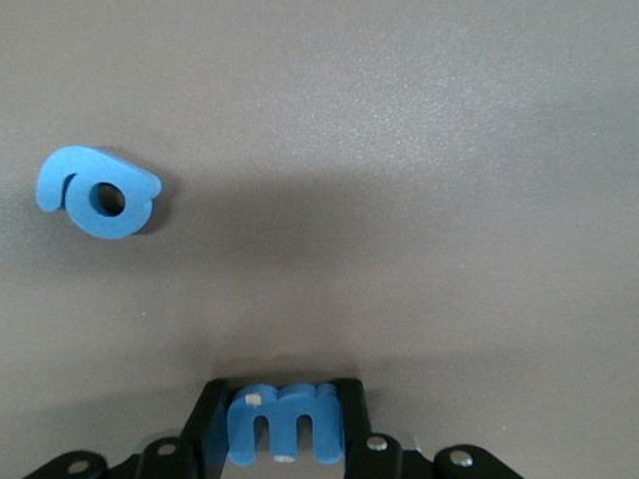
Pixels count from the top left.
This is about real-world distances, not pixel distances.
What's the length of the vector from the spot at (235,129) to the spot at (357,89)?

39 mm

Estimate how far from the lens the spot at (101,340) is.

152 mm

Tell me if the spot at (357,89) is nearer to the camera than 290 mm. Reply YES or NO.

YES

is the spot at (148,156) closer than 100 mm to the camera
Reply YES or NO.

NO

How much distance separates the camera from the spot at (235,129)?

144 mm

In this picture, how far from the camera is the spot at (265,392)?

150 mm

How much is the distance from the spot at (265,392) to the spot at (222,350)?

19 mm

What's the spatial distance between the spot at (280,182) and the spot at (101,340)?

76 mm

